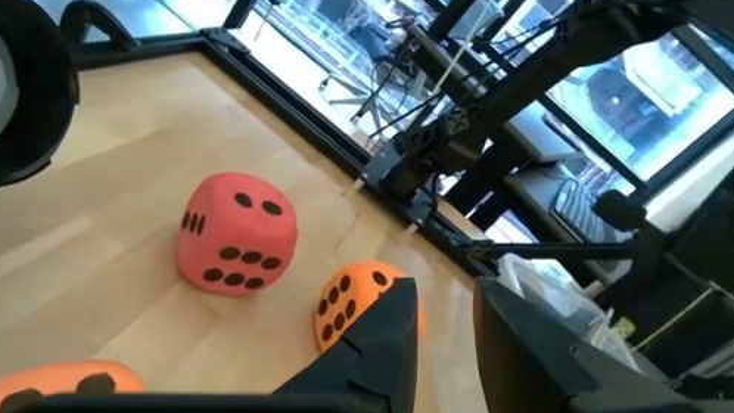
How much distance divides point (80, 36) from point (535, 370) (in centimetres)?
76.2

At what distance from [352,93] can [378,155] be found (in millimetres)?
2753

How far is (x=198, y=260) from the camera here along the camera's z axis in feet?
1.412

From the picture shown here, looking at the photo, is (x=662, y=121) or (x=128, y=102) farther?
(x=662, y=121)

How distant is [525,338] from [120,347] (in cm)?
37.8

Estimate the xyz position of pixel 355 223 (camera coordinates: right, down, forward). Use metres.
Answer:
(-0.015, 0.025, 0.712)

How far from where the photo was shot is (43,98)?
328 mm

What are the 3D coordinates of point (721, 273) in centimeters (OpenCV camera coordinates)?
(28.9, 5.5, 36.8)

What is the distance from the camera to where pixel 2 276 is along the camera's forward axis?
0.363 m

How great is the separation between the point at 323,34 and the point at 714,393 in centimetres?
328.9

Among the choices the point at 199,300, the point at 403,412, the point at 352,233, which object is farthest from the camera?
the point at 352,233

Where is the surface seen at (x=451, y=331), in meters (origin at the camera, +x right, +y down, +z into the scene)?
(0.119, 0.174, 0.656)

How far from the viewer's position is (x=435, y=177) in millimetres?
830

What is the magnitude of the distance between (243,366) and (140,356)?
0.084 metres

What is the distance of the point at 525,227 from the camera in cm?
134.4

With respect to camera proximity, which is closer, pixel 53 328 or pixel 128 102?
pixel 53 328

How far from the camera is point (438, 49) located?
1.275m

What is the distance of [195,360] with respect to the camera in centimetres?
39.7

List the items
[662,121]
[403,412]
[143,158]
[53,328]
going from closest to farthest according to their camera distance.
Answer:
1. [403,412]
2. [53,328]
3. [143,158]
4. [662,121]

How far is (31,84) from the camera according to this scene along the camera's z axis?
1.067 ft

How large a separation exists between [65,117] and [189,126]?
1.046 feet

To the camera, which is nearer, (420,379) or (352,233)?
(420,379)

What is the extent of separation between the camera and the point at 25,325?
34.7 centimetres
